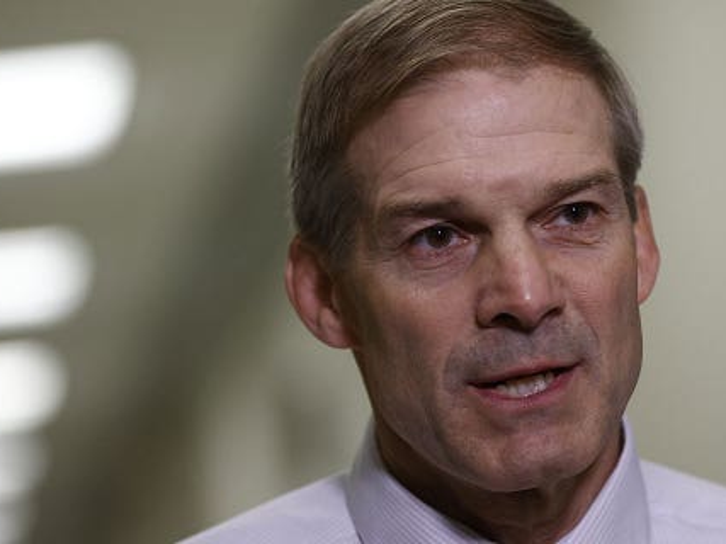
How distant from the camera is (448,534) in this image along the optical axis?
11.2 ft

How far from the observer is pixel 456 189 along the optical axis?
3.19 meters

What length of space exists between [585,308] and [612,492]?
1.13ft

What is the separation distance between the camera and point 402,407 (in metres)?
3.32

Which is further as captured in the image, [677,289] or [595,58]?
[677,289]

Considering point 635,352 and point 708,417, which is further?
point 708,417

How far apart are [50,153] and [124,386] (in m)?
0.71

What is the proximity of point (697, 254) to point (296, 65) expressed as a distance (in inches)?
51.2

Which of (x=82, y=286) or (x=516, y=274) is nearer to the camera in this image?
(x=516, y=274)

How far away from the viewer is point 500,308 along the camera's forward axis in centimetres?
309

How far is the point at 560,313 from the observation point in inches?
124

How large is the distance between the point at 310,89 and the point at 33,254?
360 centimetres

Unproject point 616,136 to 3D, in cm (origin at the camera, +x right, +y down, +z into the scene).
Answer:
(31, -17, 349)

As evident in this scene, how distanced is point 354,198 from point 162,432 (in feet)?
13.1

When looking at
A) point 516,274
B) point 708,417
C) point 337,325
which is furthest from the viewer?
point 708,417

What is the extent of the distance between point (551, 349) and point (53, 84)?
12.8ft

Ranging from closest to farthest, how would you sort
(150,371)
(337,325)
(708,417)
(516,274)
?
(516,274), (337,325), (708,417), (150,371)

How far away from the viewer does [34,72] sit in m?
6.83

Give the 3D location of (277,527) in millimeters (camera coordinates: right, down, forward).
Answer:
(-111, 333, 3723)

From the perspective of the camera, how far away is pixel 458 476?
3.28 meters

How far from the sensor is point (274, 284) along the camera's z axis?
7.29m

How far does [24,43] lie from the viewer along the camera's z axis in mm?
6787

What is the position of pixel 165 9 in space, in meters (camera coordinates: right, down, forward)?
(-0.48, -0.64, 6.96)
